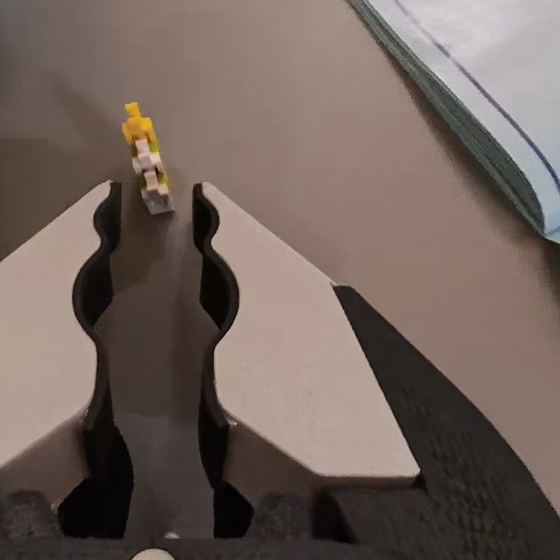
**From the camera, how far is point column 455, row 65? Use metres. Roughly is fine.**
From the lens, point column 455, row 65 is about 0.17 metres away.

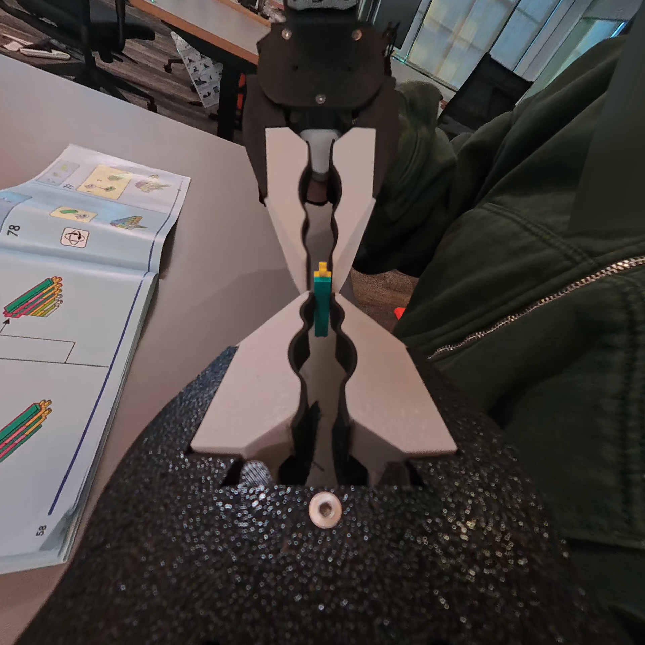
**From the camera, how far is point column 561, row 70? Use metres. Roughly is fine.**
From the lens, point column 561, row 70 is about 4.33 metres away.

